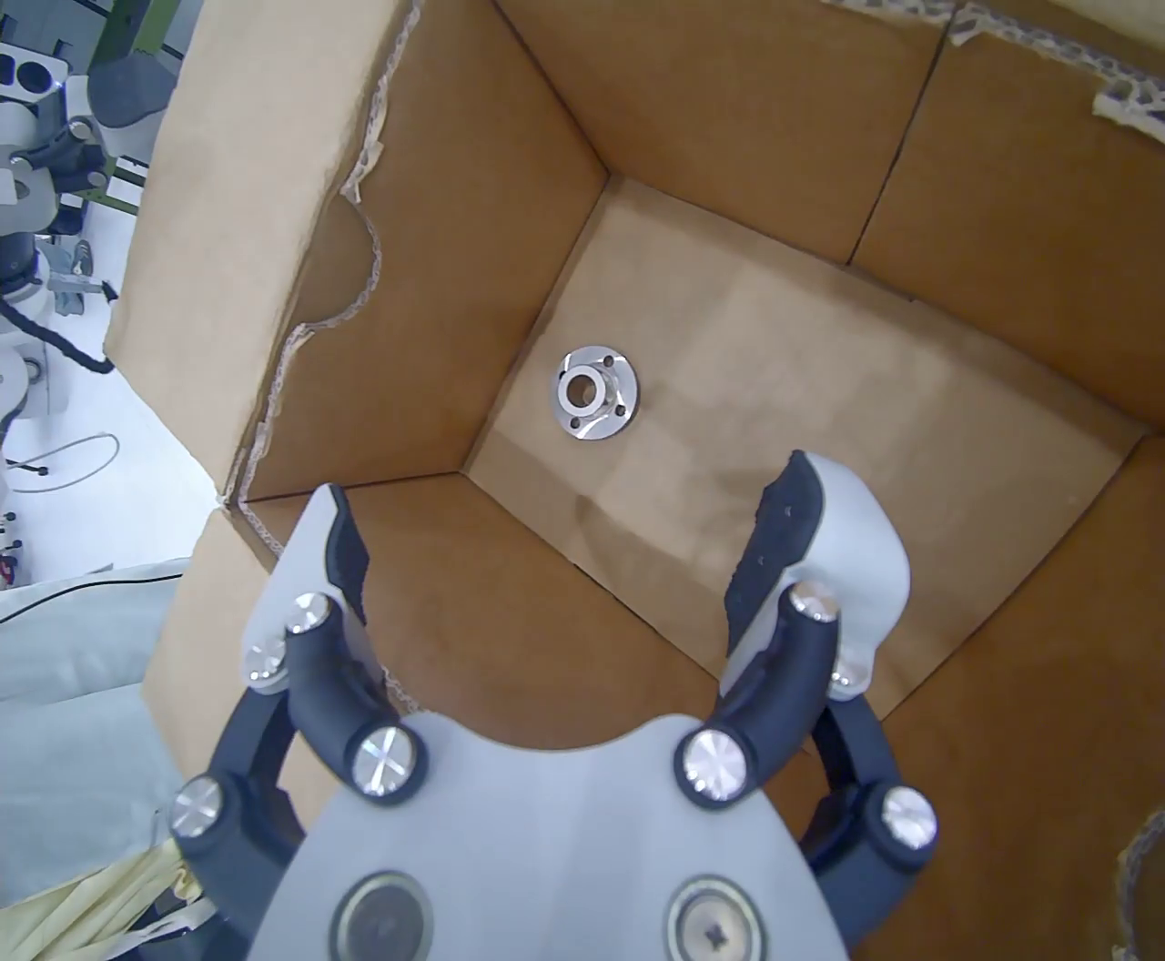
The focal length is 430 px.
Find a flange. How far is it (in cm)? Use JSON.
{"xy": [596, 393], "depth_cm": 24.4}
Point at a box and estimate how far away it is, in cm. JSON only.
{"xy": [728, 119], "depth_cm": 14.3}
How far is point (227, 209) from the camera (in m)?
0.165
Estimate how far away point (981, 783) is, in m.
0.132
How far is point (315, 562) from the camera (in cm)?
9.1
